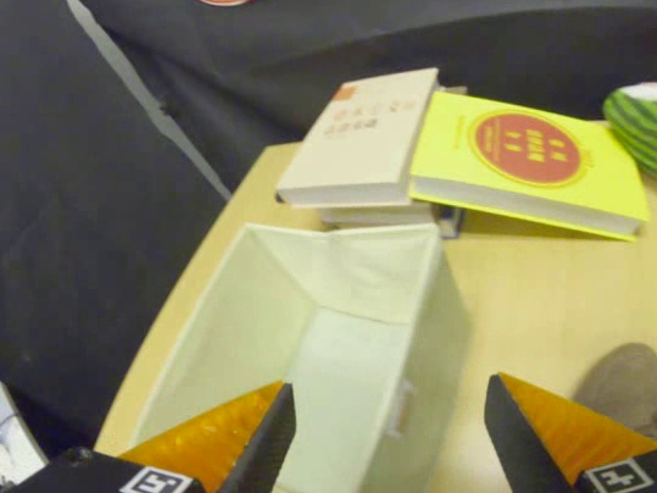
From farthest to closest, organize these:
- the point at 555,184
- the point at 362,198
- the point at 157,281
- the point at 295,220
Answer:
1. the point at 157,281
2. the point at 295,220
3. the point at 362,198
4. the point at 555,184

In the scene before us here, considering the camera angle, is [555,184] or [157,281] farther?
[157,281]

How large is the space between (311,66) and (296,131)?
0.180 m

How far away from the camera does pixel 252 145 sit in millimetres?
893

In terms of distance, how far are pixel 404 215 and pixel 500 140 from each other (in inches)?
5.64

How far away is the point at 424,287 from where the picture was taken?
0.768ft

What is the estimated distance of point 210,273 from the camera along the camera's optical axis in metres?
0.597

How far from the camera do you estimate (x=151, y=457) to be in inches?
3.39

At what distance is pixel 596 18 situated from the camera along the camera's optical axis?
36.7cm

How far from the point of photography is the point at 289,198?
461 mm

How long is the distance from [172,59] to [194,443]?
0.928 meters

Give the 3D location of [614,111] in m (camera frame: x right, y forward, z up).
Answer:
(0.323, 0.335, 0.176)

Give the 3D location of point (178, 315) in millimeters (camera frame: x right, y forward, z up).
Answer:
(-233, 567, -122)

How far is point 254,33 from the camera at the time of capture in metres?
0.639

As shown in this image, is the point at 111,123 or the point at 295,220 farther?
the point at 111,123

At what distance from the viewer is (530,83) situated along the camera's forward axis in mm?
505

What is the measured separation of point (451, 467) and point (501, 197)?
295 millimetres

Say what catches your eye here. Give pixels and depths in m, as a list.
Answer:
- yellow book (529,162): 0.355 m
- beige book (362,138): 0.453 m
- cream fabric storage box (334,367): 0.385 m
